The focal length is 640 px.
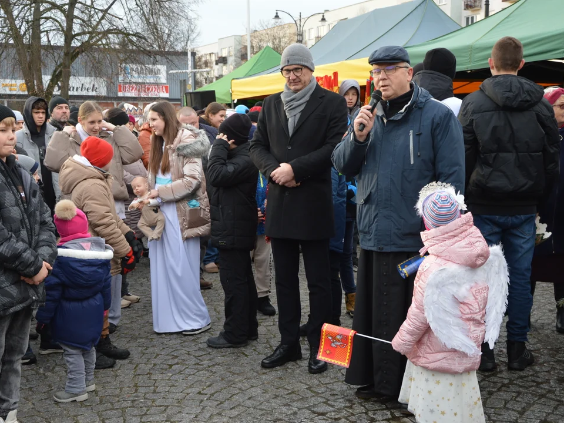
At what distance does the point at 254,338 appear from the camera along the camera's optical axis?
5.30m

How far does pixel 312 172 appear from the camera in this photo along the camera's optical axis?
4351mm

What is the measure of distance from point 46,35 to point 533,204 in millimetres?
18944

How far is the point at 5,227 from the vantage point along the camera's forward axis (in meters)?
3.44

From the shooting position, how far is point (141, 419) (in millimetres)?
3813

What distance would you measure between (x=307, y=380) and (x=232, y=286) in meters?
1.11

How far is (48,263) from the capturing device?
3636 millimetres

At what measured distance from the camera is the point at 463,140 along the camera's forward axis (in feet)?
13.6

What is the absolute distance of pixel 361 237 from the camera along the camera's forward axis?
3990mm

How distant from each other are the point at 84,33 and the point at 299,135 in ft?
59.0

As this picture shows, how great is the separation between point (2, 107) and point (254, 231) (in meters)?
2.25

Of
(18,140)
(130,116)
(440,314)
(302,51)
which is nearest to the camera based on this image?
(440,314)

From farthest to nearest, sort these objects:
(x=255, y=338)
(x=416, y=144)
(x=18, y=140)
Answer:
(x=18, y=140) > (x=255, y=338) > (x=416, y=144)

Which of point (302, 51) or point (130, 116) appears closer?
point (302, 51)

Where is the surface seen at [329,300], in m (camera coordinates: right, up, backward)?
(0.34, -0.63, -4.57)

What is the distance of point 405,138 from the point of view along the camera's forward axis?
3774 millimetres

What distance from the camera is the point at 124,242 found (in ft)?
15.6

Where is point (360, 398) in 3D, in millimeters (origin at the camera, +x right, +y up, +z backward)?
(495, -1176, -4066)

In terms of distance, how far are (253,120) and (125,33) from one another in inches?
553

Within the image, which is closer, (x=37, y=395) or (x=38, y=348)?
(x=37, y=395)

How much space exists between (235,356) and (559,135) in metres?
2.88

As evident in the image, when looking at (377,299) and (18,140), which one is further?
(18,140)

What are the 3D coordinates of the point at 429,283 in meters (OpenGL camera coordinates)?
(0.70, -0.34, -3.06)
